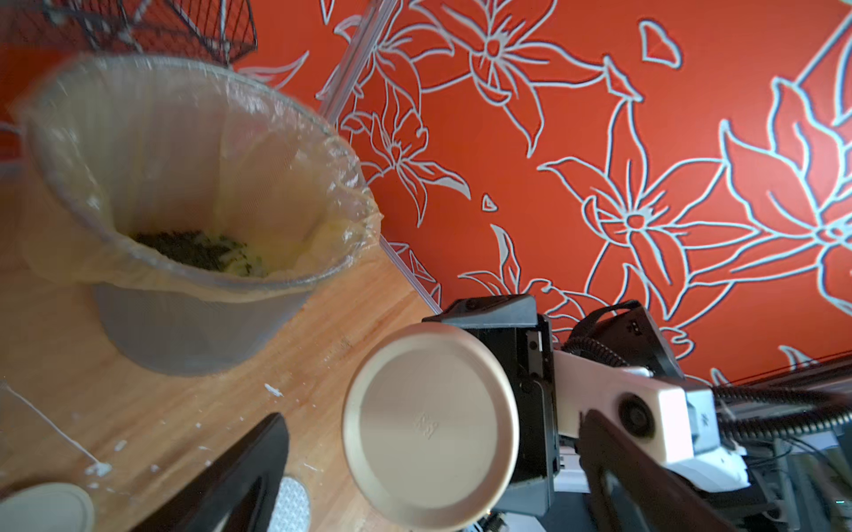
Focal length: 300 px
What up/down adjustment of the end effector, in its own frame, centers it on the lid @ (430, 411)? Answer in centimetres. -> down: 3.4 cm
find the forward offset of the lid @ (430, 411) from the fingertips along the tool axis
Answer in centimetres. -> 3.1 cm
